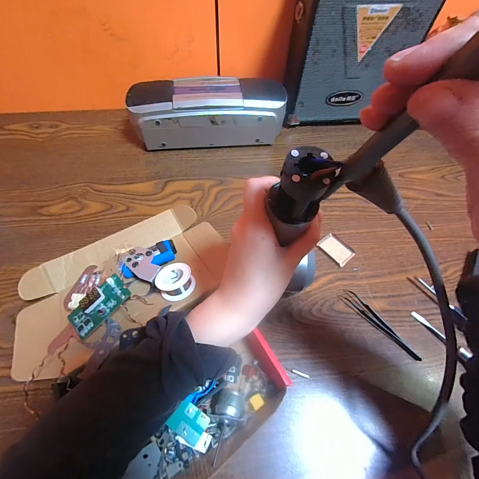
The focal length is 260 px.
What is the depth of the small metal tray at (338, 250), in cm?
39.7
